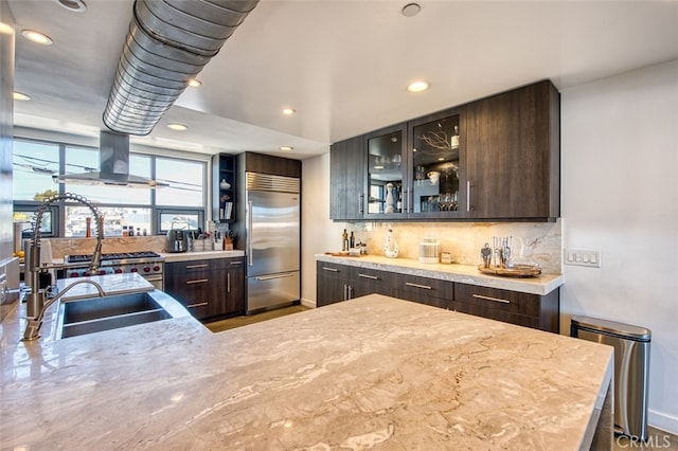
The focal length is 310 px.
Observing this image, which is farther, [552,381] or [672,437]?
[672,437]

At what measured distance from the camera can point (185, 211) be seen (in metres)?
4.57

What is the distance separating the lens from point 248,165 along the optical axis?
4348 mm

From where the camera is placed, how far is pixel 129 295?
2.02 metres

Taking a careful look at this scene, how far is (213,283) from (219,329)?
605mm

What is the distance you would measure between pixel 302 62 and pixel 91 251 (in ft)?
11.6

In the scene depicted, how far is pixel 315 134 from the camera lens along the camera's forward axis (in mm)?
3488

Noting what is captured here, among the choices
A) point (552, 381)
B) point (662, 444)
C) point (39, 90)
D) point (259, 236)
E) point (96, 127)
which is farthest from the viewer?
point (259, 236)

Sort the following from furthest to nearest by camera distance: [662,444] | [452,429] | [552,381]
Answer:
[662,444] > [552,381] > [452,429]

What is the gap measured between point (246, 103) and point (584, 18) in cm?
221

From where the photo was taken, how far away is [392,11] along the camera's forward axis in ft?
4.72

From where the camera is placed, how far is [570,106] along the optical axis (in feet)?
7.62

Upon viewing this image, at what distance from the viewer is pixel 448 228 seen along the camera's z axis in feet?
10.1

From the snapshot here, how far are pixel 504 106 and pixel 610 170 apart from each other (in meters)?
0.83

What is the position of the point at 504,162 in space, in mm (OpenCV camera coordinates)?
(1242, -472, 2357)

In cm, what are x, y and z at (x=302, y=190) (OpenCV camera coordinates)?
(-57, -56, 493)

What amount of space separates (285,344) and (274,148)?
352cm

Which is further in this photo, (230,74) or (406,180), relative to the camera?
(406,180)

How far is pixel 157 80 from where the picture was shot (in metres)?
1.75

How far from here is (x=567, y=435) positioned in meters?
0.61

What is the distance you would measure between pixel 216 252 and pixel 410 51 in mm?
3412

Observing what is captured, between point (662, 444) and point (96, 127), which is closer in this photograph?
point (662, 444)

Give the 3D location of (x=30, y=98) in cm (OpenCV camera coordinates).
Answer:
(-241, -99, 246)
